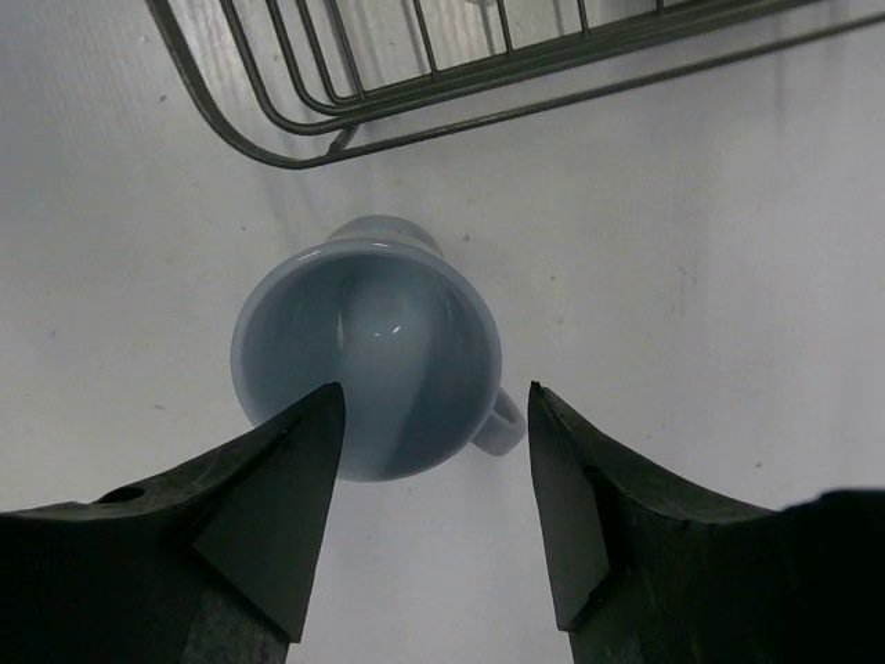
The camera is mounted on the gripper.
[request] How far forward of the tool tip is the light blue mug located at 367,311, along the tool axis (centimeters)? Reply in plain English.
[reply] The gripper's remaining advance to be level with the light blue mug located at 367,311 is 7.8 cm.
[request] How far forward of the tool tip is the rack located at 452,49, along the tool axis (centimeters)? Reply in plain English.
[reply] The gripper's remaining advance to be level with the rack located at 452,49 is 15.3 cm.
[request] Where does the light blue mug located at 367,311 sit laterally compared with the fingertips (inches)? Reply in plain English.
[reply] With respect to the gripper tips, the lateral displacement of the light blue mug located at 367,311 is 1.3 in to the left.
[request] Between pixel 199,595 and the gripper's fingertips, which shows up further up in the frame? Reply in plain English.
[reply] The gripper's fingertips are further up in the frame.
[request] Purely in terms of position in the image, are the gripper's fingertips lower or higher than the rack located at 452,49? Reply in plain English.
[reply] In the image, the gripper's fingertips appear lower than the rack located at 452,49.
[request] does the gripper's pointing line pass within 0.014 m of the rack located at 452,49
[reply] nope
